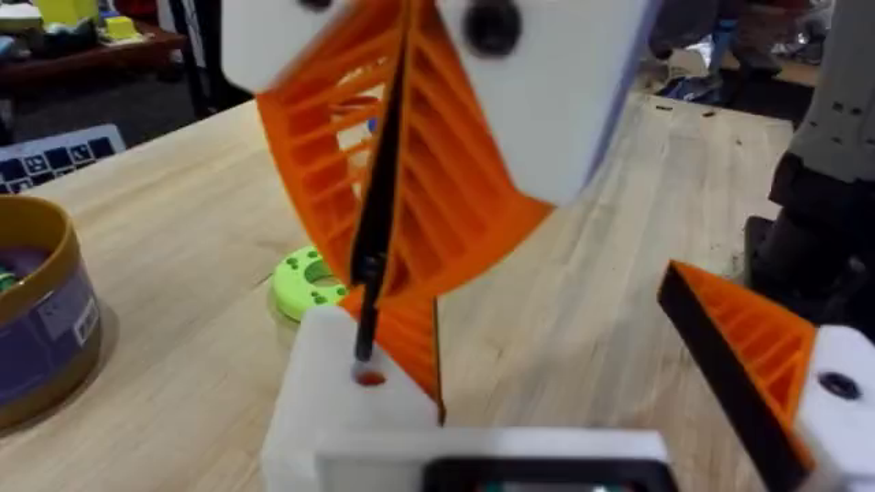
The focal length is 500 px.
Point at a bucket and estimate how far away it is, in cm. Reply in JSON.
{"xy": [33, 328], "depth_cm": 28.4}
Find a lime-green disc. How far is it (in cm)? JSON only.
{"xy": [308, 279], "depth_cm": 42.1}
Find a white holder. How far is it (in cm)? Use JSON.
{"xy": [335, 409], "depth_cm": 11.2}
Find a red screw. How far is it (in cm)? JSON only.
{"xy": [365, 375], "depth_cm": 11.1}
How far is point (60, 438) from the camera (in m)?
0.30
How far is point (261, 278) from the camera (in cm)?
43.4
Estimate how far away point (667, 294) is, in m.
0.17
